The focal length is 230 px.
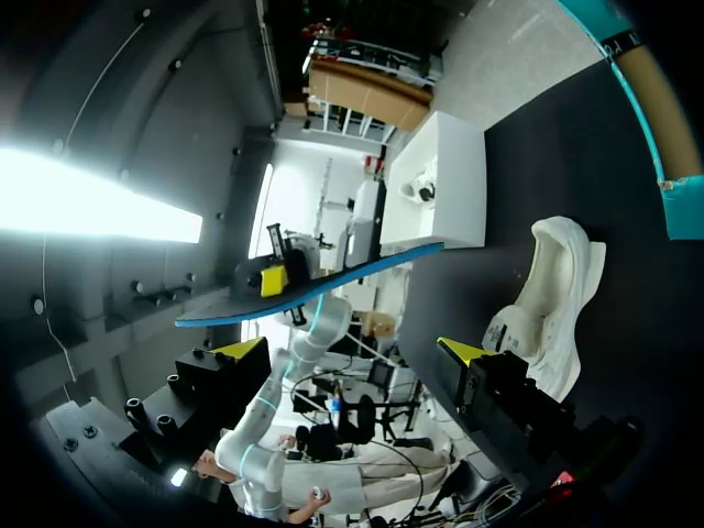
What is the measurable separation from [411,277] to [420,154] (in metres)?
0.43

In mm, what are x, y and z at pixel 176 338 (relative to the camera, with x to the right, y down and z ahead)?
(-3055, 1362, 2994)

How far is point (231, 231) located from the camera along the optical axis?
4.46 meters

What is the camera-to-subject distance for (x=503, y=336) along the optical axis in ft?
0.72

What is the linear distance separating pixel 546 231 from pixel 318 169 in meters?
4.95

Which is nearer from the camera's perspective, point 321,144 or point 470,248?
point 470,248

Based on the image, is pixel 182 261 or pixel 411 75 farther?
pixel 182 261

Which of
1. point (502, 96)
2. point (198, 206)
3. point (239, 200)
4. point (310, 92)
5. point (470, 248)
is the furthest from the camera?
point (239, 200)

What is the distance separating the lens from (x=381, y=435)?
2420 millimetres

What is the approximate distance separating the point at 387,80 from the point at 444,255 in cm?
312.3

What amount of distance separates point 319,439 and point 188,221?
8.800 ft

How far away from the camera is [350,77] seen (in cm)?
250.6

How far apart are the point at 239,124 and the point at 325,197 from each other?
100.00 inches

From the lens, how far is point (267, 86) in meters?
3.31

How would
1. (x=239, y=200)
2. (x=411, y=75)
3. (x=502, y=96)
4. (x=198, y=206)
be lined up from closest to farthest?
(x=502, y=96), (x=411, y=75), (x=198, y=206), (x=239, y=200)

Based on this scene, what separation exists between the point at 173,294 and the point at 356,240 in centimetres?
281.2

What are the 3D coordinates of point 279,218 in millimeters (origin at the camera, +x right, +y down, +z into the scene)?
(-1530, -849, 4625)

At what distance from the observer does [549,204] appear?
279mm

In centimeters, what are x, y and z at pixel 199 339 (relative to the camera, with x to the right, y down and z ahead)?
(-318.1, 165.3, 384.7)

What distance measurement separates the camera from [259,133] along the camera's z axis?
14.534 feet

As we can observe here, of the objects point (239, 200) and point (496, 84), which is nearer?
point (496, 84)

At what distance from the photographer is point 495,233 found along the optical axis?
0.42 m

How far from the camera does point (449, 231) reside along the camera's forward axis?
43.5 centimetres
